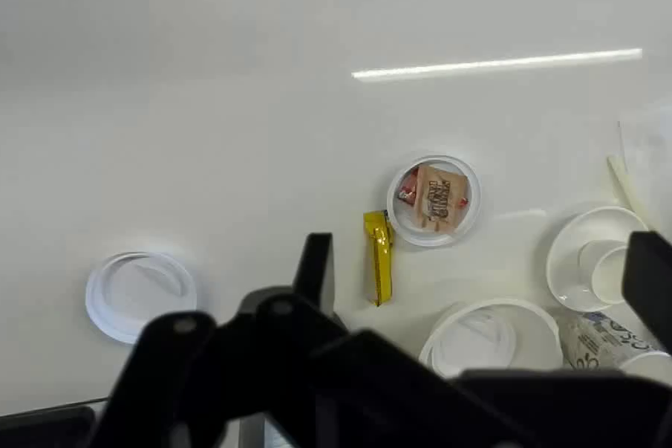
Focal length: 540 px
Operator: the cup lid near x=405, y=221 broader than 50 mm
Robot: Yes.
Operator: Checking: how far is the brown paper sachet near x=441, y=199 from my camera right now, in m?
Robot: 0.509
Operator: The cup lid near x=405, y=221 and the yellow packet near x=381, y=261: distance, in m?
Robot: 0.045
